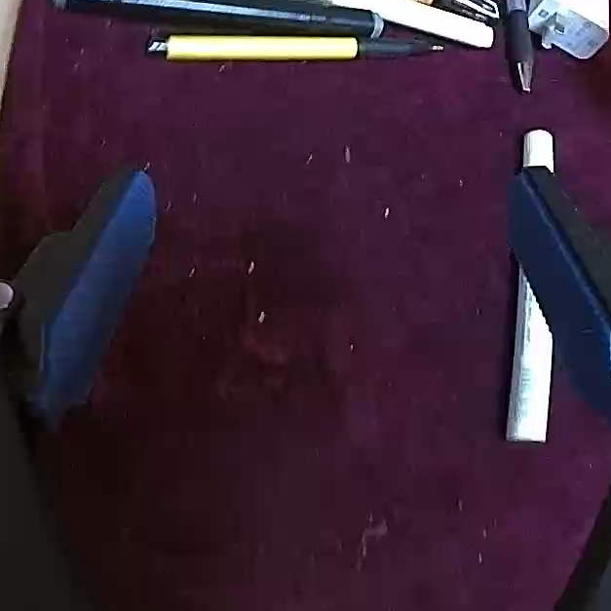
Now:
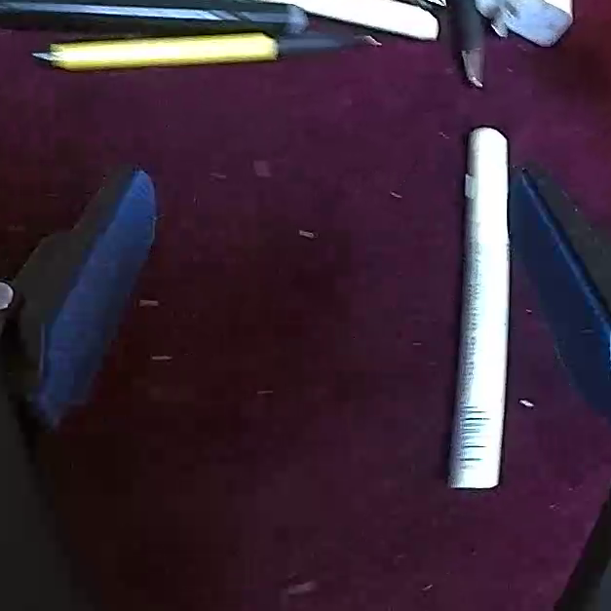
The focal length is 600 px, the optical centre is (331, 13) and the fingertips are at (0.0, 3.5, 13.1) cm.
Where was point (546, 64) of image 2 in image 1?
[585, 77]
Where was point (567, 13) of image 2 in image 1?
[605, 31]
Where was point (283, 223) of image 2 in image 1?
[362, 207]
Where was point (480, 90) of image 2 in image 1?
[530, 96]
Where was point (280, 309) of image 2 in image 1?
[358, 282]
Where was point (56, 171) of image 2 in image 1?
[155, 152]
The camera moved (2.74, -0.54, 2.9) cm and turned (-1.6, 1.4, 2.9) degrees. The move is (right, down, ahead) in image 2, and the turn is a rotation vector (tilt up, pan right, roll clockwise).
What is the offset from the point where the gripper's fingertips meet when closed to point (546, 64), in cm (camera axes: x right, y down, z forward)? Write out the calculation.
Same point in image 1: (585, 77)
Lens distortion: too large to triangulate
Depth ≈ 29.5 cm
Right of the camera ≈ 11.1 cm
Down from the camera ≈ 2.7 cm
From the fingertips = (right, down, depth) - fingertips = (11.1, 2.7, 29.5) - (0.0, 3.5, 13.1) = (11.1, -0.8, 16.4) cm
Would closing now pinch that exact spot? no
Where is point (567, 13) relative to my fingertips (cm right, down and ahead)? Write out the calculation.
Same point in image 1: (605, 31)
Lens distortion: too large to triangulate
Depth ≈ 28.6 cm
Right of the camera ≈ 11.9 cm
Down from the camera ≈ 0.0 cm
From the fingertips = (right, down, depth) - fingertips = (11.9, 0.0, 28.6) - (0.0, 3.5, 13.1) = (11.9, -3.5, 15.5) cm
Would closing now pinch that exact spot? no
